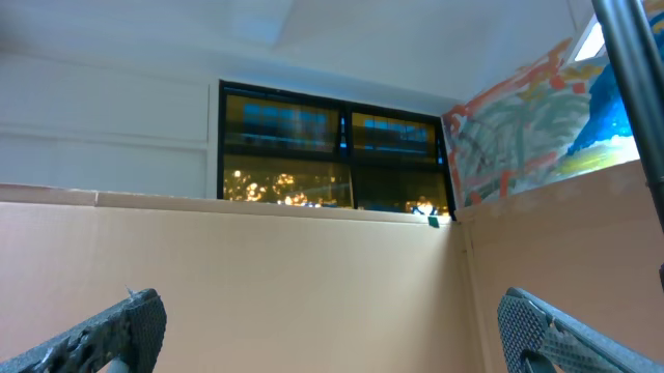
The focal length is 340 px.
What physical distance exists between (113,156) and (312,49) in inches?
64.66

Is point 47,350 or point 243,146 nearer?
point 47,350

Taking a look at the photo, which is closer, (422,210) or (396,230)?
(396,230)

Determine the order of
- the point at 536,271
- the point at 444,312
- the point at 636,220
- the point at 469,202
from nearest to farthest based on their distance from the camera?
the point at 636,220 → the point at 536,271 → the point at 444,312 → the point at 469,202

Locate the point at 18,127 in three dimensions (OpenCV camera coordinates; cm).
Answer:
(-207.1, -39.3, 219.1)

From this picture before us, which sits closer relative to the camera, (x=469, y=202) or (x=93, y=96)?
(x=93, y=96)

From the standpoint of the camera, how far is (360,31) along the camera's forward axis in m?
2.41

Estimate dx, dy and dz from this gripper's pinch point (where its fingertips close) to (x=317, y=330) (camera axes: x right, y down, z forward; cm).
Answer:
(-3.8, 33.9, 78.2)

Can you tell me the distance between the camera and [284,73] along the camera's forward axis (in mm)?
2777

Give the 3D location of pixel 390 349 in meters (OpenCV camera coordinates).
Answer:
(0.166, 0.466, 0.961)

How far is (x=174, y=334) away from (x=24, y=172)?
2209 mm

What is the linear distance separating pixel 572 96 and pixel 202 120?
2707mm

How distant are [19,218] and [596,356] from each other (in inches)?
35.01

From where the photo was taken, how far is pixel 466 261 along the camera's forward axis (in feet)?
3.92

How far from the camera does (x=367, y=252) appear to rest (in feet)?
3.35

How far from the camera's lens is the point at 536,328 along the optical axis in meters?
0.08

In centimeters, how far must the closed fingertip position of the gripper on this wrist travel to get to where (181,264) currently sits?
77.0

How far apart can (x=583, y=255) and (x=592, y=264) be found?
0.03 m

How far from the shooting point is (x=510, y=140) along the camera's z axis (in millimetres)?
2654

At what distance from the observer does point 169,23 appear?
7.514 feet

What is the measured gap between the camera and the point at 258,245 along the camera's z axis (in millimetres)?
868

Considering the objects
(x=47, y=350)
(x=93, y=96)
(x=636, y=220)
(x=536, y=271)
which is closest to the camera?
(x=47, y=350)

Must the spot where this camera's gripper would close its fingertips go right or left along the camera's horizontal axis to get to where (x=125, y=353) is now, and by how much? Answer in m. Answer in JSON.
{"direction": "left", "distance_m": 0.049}

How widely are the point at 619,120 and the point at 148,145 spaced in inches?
123.62

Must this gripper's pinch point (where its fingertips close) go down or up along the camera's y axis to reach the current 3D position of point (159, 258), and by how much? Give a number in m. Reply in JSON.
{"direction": "down", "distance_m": 0.126}

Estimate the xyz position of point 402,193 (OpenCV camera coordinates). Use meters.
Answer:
(0.651, 0.054, 3.169)

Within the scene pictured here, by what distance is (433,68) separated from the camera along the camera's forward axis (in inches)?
109.12
